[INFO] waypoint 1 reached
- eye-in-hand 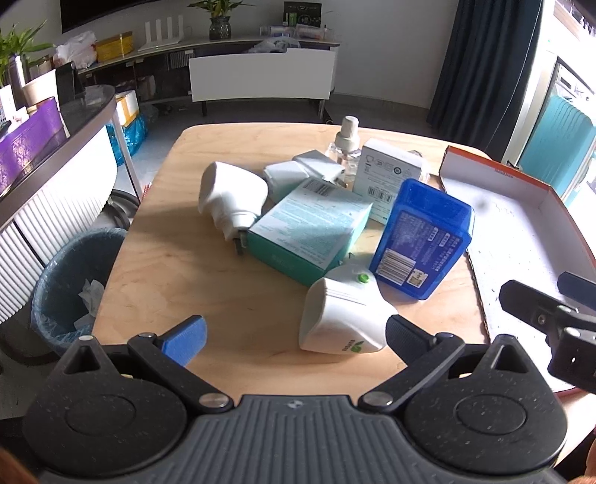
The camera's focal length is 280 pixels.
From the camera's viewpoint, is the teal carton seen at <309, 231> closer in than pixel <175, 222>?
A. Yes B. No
A
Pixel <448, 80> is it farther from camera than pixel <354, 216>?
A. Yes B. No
A
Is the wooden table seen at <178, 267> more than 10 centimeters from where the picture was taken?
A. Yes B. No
A
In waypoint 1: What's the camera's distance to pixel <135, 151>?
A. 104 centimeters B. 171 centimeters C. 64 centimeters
A
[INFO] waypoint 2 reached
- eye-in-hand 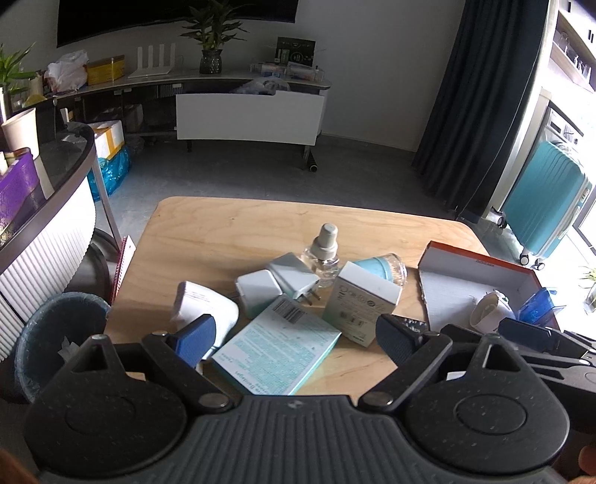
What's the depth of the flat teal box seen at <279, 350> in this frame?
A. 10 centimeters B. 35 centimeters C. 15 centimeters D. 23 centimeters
D
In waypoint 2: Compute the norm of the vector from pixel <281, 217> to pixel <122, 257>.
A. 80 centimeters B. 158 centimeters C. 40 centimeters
C
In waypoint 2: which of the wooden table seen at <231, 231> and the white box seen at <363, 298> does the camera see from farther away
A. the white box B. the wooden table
B
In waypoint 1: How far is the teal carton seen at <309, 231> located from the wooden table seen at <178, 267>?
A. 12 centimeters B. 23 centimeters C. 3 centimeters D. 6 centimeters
A
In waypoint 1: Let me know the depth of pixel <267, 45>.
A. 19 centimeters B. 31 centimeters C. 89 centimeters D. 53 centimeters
C
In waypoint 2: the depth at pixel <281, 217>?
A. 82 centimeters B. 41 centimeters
B
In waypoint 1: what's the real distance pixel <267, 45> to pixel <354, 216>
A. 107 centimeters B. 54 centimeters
A
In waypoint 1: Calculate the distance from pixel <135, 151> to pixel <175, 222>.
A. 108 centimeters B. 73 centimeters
A
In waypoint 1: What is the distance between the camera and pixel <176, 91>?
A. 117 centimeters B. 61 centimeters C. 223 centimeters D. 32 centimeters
A
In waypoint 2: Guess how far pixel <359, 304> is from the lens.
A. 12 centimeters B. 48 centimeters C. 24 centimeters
C
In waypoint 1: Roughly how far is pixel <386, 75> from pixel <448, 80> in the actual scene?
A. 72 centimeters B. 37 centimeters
B
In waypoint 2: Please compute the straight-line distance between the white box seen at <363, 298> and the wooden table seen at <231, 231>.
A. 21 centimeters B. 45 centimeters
A
